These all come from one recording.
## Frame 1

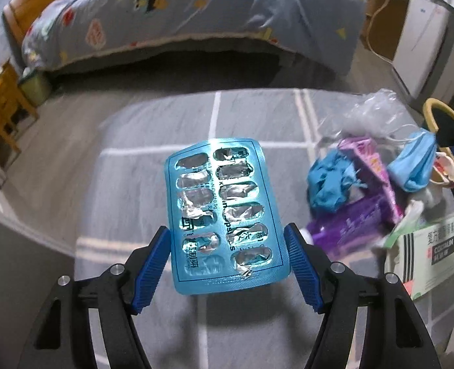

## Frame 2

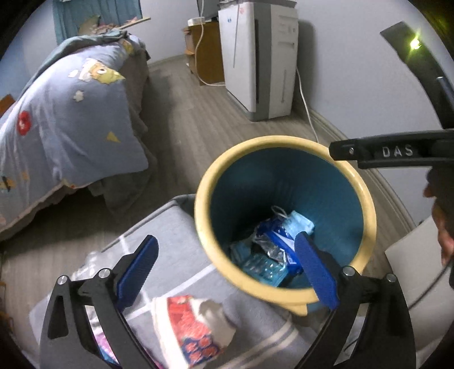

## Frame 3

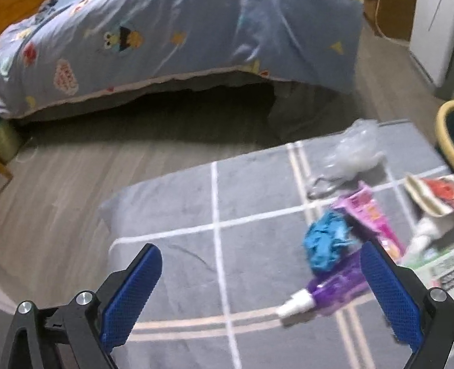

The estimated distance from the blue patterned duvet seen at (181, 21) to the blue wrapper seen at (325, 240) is 58.2 centimeters.
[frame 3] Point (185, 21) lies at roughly 51.5 centimeters from the camera.
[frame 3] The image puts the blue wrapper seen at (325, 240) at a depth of 23.7 centimeters.
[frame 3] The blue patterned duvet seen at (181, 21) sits 51.8 centimeters from the camera.
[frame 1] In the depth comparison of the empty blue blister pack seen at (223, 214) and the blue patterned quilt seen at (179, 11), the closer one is the empty blue blister pack.
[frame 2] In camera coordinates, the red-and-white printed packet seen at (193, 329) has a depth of 12.9 centimeters.
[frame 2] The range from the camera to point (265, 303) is 16.6 centimeters.
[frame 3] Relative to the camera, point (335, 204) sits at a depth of 26.5 centimeters.
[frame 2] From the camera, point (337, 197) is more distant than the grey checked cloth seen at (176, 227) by 3.8 centimeters.
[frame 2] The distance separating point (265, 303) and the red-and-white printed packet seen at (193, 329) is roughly 8.6 centimeters.
